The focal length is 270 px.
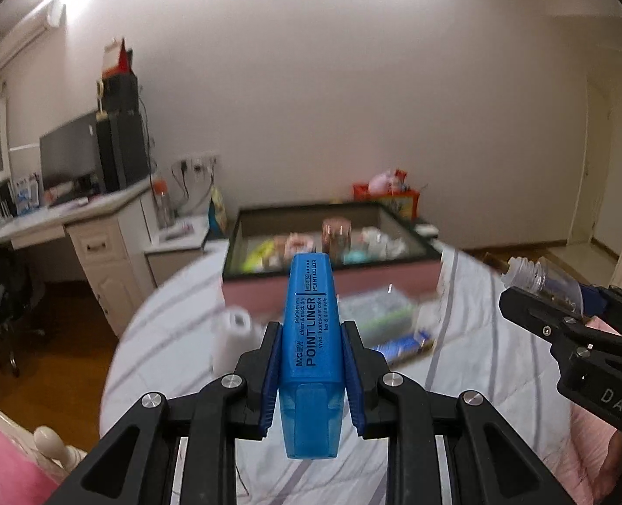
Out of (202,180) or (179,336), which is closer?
(179,336)

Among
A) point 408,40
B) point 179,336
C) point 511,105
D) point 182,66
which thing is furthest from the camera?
point 511,105

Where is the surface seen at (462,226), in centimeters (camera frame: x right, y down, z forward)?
(110.4, -19.7, 173.5)

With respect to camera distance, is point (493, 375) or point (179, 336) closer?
point (493, 375)

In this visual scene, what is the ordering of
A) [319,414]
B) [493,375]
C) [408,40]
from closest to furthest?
[319,414]
[493,375]
[408,40]

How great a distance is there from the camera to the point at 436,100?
4.291 feet

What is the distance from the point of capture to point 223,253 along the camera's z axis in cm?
44.7

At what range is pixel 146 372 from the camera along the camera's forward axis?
8.46 inches

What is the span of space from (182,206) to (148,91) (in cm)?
70.3

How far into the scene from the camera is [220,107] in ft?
3.87

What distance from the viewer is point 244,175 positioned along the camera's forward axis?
136.9 cm

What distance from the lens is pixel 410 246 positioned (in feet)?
1.30

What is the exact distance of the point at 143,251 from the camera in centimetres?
106.8

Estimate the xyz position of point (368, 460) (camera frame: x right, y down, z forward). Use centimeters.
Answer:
(4.3, 15.2, 15.0)

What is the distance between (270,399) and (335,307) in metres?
0.05

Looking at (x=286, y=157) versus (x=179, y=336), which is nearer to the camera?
(x=179, y=336)

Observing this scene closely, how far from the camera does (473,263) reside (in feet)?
1.30

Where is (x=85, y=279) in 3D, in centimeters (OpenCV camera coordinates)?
(-168.6, 18.5, 148.2)

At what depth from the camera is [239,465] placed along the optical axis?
5.73 inches

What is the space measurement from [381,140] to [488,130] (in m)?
0.86

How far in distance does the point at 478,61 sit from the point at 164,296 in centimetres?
207.6

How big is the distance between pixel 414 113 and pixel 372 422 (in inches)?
64.70

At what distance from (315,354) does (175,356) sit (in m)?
0.21
